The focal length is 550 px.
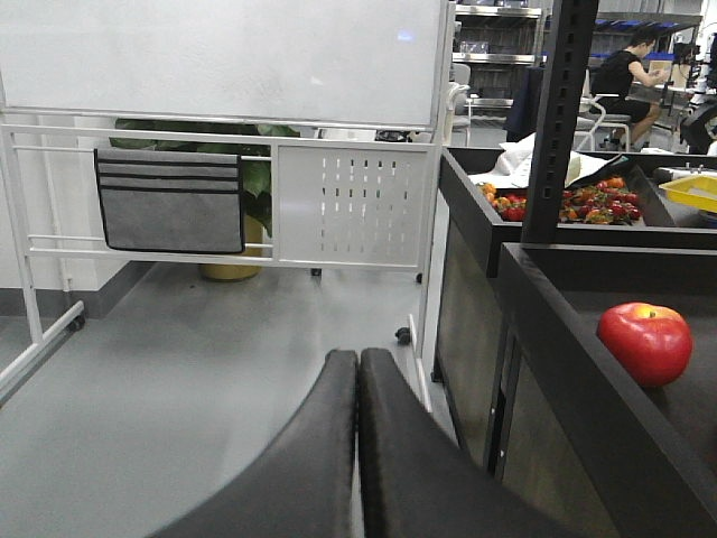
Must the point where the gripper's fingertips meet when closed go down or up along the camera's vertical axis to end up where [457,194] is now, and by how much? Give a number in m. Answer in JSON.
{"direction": "up", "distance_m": 0.166}

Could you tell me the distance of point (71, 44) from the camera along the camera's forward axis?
4.720ft

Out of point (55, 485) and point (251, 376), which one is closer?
point (55, 485)

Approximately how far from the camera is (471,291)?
132.4cm

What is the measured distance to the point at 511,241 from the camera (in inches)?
38.02

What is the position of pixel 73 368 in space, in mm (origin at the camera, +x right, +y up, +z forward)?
(-911, -372, 1803)

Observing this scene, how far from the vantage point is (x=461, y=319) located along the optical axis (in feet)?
4.67

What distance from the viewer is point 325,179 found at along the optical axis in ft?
5.12

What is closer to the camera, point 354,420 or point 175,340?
point 354,420

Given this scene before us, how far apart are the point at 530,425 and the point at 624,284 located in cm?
26.7

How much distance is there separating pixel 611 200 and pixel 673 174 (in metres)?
0.28

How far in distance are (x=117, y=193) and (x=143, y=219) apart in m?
0.10

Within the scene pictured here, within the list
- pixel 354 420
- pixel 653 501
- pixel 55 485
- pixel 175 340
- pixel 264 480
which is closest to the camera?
pixel 264 480

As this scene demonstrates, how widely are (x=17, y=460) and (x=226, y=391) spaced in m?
0.56

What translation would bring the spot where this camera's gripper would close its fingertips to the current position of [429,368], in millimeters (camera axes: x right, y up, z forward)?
(251, -363, 1769)

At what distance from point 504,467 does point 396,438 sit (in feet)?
3.26

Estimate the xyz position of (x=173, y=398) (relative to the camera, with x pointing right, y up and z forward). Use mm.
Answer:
(-547, -435, 1668)

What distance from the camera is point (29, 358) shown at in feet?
5.69

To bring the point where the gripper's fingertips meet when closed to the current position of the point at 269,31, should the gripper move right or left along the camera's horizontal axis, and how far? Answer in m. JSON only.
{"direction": "left", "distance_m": 0.221}

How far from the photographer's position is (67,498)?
129.9 cm

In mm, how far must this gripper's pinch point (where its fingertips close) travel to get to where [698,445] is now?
548

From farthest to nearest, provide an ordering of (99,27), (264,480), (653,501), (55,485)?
(99,27)
(55,485)
(653,501)
(264,480)

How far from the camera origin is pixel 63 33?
142.9cm

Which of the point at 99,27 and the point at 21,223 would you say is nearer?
the point at 99,27

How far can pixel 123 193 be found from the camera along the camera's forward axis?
5.153ft

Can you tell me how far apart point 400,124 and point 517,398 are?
2.743ft

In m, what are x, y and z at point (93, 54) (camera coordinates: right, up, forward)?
(-0.680, 0.516, 1.446)
